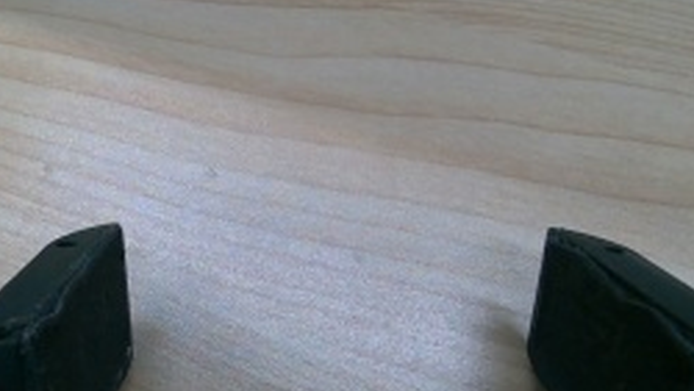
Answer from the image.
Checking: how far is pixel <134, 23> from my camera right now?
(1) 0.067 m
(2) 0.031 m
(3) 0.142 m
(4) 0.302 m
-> 3
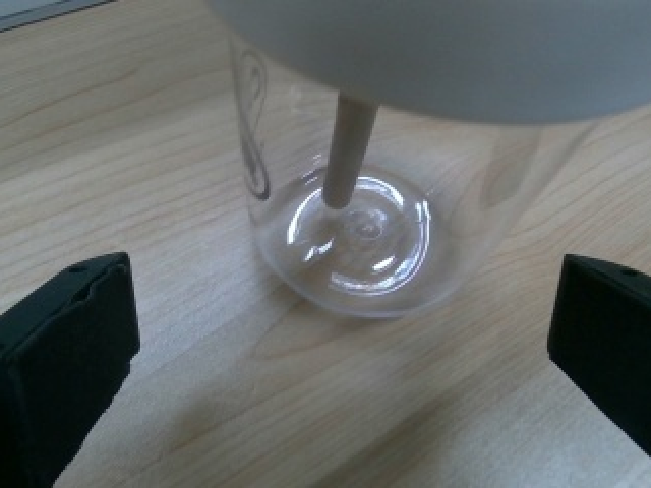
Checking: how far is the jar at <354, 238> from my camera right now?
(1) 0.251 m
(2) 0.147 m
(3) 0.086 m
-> 2
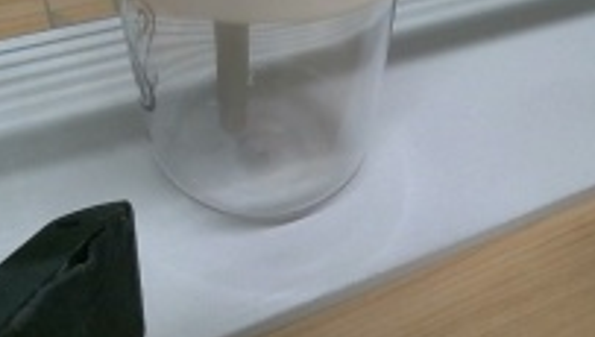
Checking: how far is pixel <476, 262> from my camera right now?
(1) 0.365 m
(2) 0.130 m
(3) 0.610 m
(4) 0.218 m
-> 4
